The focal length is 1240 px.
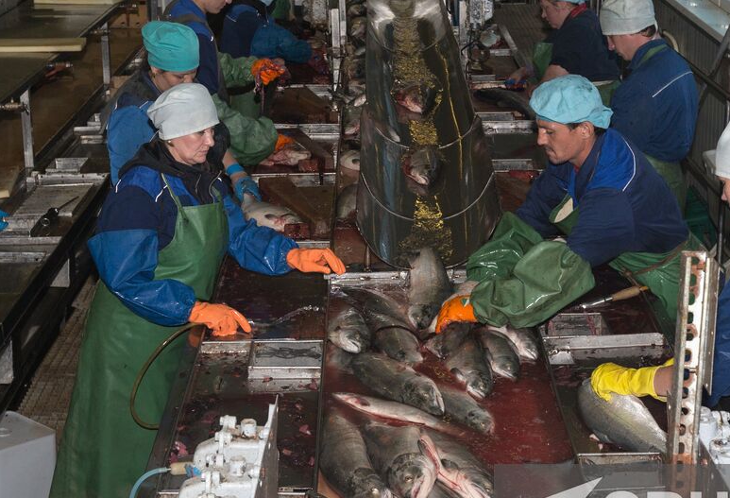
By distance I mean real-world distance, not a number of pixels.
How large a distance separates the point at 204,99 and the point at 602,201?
1.28 m

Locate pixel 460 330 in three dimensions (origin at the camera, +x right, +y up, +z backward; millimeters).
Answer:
(285, -242, -3695)

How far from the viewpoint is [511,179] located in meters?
5.34

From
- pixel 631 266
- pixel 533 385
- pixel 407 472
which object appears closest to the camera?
pixel 407 472

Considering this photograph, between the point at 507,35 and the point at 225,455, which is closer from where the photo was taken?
the point at 225,455

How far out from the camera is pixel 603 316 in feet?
12.6

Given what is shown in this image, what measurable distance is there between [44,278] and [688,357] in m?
3.35

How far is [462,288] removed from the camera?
12.9 ft

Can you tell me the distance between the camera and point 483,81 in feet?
23.0

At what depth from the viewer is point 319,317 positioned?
3.92 metres

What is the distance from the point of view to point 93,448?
435cm

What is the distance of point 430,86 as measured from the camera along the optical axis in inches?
223

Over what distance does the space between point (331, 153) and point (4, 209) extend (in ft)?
4.77

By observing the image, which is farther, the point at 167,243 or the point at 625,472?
the point at 167,243

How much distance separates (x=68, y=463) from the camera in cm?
442

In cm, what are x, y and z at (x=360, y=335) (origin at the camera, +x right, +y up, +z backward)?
(-1, -26, -368)

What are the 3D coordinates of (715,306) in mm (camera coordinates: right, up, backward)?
(560, -93, -1955)

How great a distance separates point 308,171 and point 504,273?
180 cm

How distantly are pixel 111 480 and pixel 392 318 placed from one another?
1.24 metres

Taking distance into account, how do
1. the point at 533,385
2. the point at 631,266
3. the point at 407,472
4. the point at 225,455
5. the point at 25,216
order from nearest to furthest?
the point at 225,455
the point at 407,472
the point at 533,385
the point at 631,266
the point at 25,216

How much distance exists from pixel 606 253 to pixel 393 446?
1.15m

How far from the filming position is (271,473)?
7.87 feet

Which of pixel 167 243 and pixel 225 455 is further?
pixel 167 243
